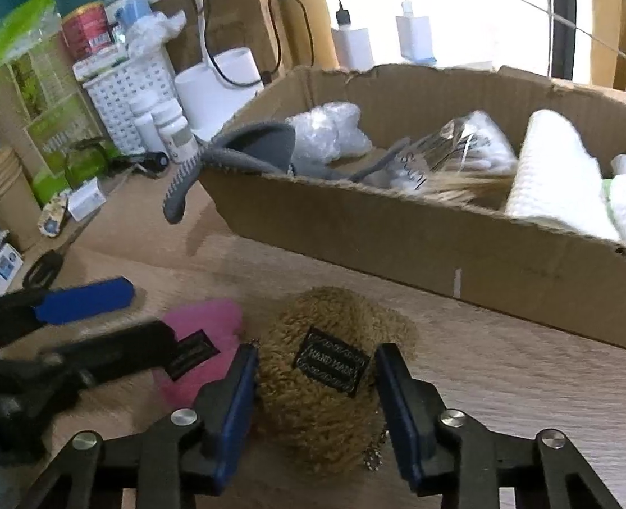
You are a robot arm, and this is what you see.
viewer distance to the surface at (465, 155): 6.0 inches
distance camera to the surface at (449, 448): 2.7 inches
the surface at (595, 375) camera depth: 4.3 inches
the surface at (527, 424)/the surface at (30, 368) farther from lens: the surface at (527, 424)
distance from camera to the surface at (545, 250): 3.9 inches
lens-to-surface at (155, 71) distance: 12.3 inches
